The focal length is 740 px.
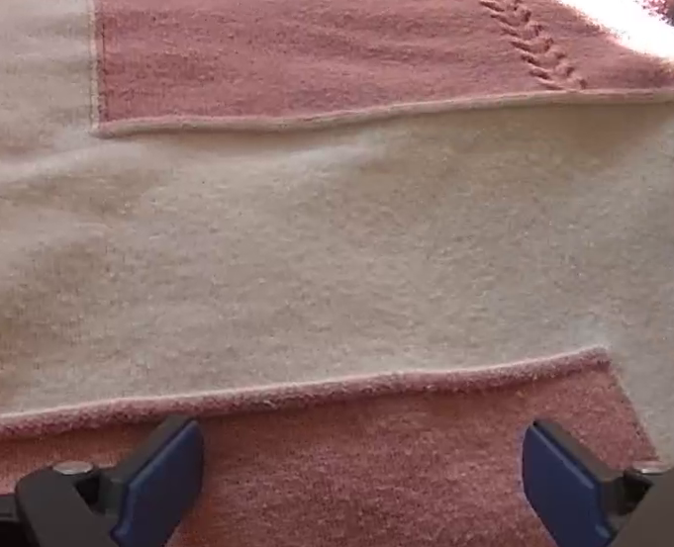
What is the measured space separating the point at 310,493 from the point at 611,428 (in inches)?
3.70

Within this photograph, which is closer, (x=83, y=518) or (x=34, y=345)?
(x=83, y=518)

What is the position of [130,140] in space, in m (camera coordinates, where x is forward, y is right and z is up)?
(0.222, -0.065, 0.041)

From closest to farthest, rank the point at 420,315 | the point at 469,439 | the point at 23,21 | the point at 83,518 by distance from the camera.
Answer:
the point at 83,518
the point at 469,439
the point at 420,315
the point at 23,21

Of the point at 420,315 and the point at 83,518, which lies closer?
the point at 83,518

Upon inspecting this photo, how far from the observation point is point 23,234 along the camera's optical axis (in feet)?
0.620

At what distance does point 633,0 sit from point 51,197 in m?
0.343

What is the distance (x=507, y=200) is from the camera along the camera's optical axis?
0.254m

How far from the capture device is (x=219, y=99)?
0.804 ft

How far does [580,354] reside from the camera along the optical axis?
0.715ft

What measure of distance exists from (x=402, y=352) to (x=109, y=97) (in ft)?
0.413

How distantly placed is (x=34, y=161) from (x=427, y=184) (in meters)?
0.127

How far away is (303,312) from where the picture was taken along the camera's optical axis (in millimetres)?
199

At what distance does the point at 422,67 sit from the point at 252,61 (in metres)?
0.071

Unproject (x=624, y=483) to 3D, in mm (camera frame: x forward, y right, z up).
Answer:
(103, 43, -32)

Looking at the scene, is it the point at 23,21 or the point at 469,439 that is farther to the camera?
the point at 23,21

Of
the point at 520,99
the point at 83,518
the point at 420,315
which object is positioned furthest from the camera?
the point at 520,99

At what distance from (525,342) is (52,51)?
18.6 cm

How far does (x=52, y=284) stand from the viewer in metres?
0.182

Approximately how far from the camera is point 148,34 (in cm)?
25.9

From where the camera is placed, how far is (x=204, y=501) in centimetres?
16.0

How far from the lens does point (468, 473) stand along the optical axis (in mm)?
184

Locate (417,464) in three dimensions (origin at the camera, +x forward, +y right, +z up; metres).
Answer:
(0.181, 0.020, -0.048)
